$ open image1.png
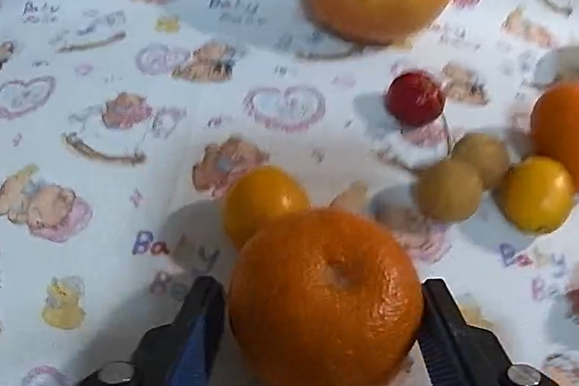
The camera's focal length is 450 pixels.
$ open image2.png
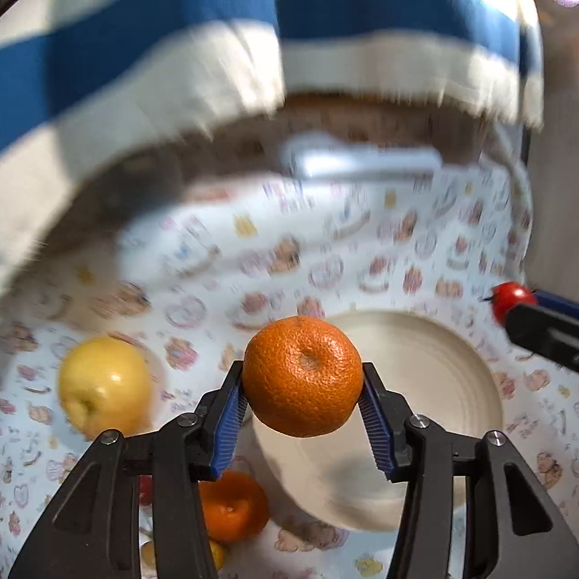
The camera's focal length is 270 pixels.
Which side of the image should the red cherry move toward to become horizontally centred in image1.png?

Left

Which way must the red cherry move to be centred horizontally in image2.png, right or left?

Left

